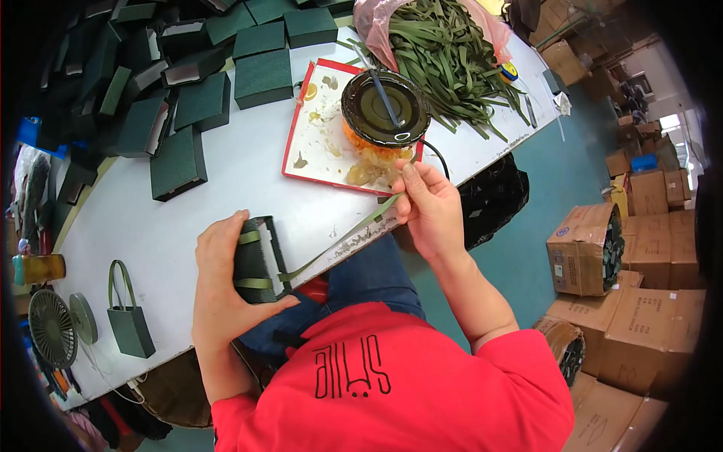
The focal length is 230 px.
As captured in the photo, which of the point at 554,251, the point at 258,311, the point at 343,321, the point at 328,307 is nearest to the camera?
the point at 258,311

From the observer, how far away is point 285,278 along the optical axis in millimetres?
261

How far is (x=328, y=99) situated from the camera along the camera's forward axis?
12.48 inches

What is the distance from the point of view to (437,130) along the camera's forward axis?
1.180 ft

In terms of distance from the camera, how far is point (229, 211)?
0.30 meters

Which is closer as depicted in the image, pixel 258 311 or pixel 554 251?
pixel 258 311

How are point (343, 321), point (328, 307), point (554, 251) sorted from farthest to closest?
point (554, 251) > point (328, 307) > point (343, 321)

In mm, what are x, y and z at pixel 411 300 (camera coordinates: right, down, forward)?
(109, 159, 478)

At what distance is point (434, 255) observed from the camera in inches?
10.46

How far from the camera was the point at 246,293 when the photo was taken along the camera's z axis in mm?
227

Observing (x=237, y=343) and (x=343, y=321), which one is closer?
(x=343, y=321)

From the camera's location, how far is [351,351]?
250mm

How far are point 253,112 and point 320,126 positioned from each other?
11.5cm

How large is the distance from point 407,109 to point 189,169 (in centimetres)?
31.2

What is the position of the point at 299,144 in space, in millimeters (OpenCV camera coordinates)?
(-88, -120, 313)

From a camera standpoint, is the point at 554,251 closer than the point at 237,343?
No

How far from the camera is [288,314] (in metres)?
0.42

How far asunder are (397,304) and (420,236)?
218 mm

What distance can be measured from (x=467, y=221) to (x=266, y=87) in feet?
3.11

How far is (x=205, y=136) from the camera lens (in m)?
0.29

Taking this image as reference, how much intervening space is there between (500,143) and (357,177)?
323 millimetres

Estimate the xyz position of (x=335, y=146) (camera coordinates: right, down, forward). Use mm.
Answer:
(-38, -118, 324)

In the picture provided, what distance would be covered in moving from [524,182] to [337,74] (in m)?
0.84
